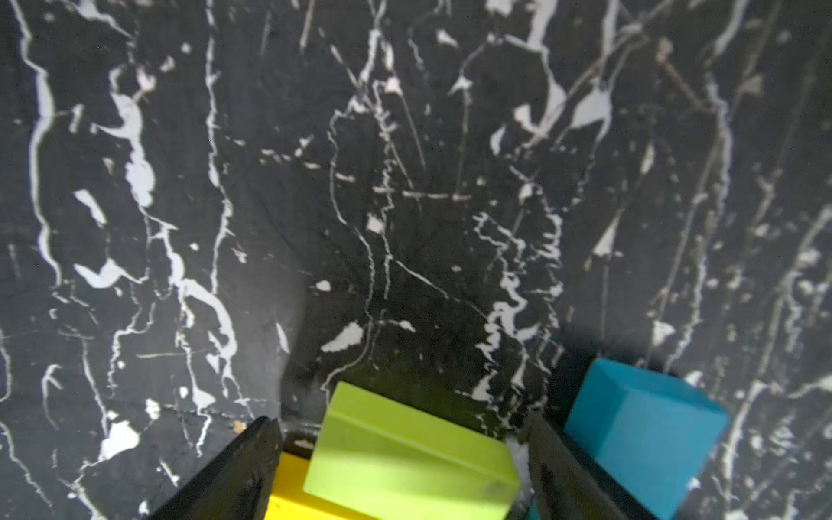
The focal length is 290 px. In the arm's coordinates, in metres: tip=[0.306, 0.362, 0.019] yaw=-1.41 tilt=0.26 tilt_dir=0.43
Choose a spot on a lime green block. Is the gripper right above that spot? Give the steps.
Lime green block: at (410, 459)
Where the gripper would land: (407, 429)
Error right in the image ~ 0.002 m
Error up in the image ~ -0.001 m
Image right, in the arm's axes = (cos(yaw), sin(yaw)) = (cos(-1.41), sin(-1.41)) = (0.160, -0.987)
Image up, in the arm's axes = (-sin(yaw), cos(yaw)) = (0.987, 0.160)
Move = error right * image right + error up * image up = 0.002 * (0.160, -0.987) + (-0.001) * (0.987, 0.160) = (-0.001, -0.002) m
Goal = tip + move = (0.306, 0.362) + (-0.001, -0.002) = (0.305, 0.360) m
Length of the move = sqrt((-0.001)**2 + (-0.002)**2) = 0.002 m
Lined up (within 0.02 m)? 0.002 < 0.02, so yes
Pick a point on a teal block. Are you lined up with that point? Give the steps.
Teal block: at (644, 432)
Where the gripper would land: (407, 429)
Error right in the image ~ 0.062 m
Error up in the image ~ 0.015 m
Image right, in the arm's axes = (cos(yaw), sin(yaw)) = (cos(-1.41), sin(-1.41)) = (0.160, -0.987)
Image up, in the arm's axes = (-sin(yaw), cos(yaw)) = (0.987, 0.160)
Move = error right * image right + error up * image up = 0.062 * (0.160, -0.987) + 0.015 * (0.987, 0.160) = (0.025, -0.059) m
Goal = tip + move = (0.306, 0.362) + (0.025, -0.059) = (0.331, 0.303) m
Length of the move = sqrt(0.025**2 + (-0.059)**2) = 0.064 m
Lined up (within 0.02 m)? 0.064 >= 0.02, so no
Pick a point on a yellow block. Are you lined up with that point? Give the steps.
Yellow block: at (287, 495)
Where the gripper would land: (407, 429)
Error right in the image ~ -0.037 m
Error up in the image ~ -0.017 m
Image right, in the arm's axes = (cos(yaw), sin(yaw)) = (cos(-1.41), sin(-1.41)) = (0.160, -0.987)
Image up, in the arm's axes = (-sin(yaw), cos(yaw)) = (0.987, 0.160)
Move = error right * image right + error up * image up = -0.037 * (0.160, -0.987) + (-0.017) * (0.987, 0.160) = (-0.023, 0.034) m
Goal = tip + move = (0.306, 0.362) + (-0.023, 0.034) = (0.283, 0.396) m
Length of the move = sqrt((-0.023)**2 + 0.034**2) = 0.041 m
Lined up (within 0.02 m)? 0.041 >= 0.02, so no
